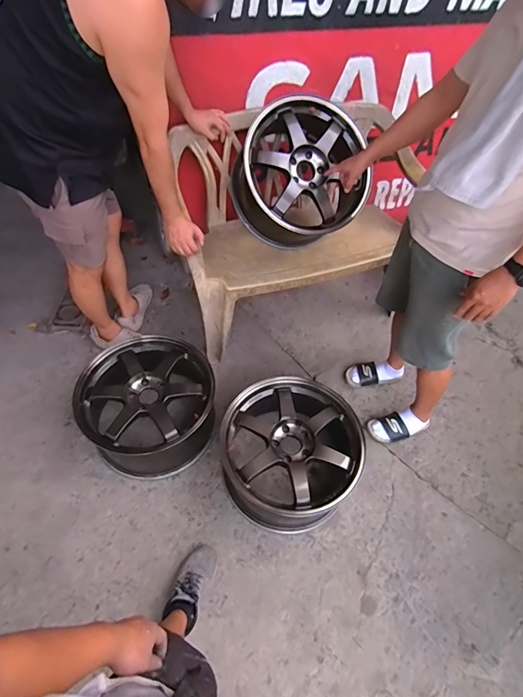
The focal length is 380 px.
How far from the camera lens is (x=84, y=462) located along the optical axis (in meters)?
1.449

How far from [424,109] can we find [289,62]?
2.301 ft

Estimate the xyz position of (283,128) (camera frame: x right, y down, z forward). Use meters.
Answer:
(0.084, -0.825, 1.416)

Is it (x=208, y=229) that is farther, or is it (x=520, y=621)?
(x=208, y=229)

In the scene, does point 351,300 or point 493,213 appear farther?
point 351,300

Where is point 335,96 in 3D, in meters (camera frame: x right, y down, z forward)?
(0.330, -1.123, 1.682)

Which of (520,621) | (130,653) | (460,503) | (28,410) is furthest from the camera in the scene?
(28,410)

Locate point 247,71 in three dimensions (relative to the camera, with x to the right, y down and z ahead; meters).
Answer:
(-0.056, -1.100, 1.501)

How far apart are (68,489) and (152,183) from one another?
3.666 feet

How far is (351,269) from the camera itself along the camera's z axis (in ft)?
5.191

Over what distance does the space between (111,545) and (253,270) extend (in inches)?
45.30

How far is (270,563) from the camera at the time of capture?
1284 millimetres

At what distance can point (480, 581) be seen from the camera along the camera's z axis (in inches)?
50.63

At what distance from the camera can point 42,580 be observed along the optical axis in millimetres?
1225

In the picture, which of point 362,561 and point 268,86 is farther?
point 268,86

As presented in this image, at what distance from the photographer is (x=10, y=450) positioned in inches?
57.82

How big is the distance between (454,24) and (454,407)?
165.0 cm

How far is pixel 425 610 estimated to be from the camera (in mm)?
1220

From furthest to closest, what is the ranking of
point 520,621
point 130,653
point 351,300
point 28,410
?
point 351,300
point 28,410
point 520,621
point 130,653

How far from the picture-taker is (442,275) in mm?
1068

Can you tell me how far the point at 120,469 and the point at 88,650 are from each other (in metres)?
0.967

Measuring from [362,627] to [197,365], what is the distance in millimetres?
1030

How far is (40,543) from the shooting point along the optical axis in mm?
1290
